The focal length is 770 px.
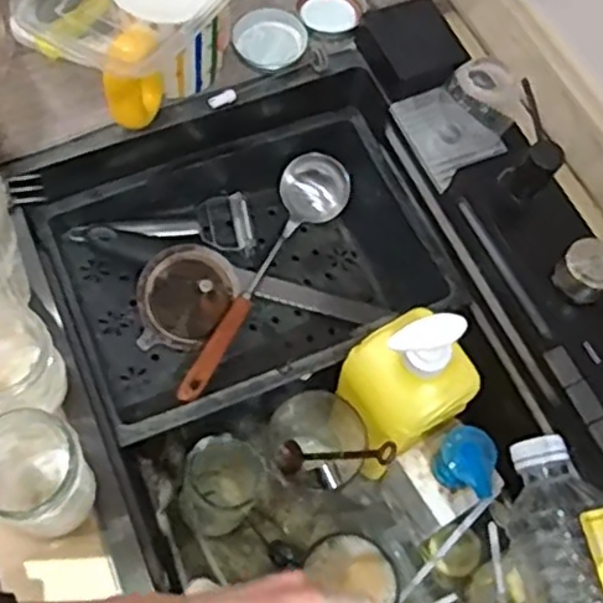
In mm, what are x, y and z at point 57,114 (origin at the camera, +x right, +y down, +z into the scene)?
(-216, -165, 665)

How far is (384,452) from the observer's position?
0.602 m

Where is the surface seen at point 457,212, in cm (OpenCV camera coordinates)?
(13.4, -7.7, 67.0)

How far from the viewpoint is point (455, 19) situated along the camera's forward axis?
75.1cm

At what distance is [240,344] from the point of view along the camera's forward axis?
2.341 ft

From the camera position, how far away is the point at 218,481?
0.736 m

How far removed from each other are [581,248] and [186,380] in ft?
1.078

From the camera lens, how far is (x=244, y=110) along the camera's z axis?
0.745 m

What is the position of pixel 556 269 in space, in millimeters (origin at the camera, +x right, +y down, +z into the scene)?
(198, -26, 609)

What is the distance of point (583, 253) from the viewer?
1.921 ft

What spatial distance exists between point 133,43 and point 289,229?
257 mm

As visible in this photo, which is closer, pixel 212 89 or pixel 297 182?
pixel 212 89

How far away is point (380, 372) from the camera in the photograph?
593 millimetres

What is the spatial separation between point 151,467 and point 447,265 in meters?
0.336

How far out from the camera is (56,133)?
65.2 cm

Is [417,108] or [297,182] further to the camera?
[297,182]

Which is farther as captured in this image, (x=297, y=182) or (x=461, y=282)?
(x=297, y=182)

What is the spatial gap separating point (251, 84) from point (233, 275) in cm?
17.3

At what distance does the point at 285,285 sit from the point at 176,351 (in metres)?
0.124

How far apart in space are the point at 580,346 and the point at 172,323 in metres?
0.340

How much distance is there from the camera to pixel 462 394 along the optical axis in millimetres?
592
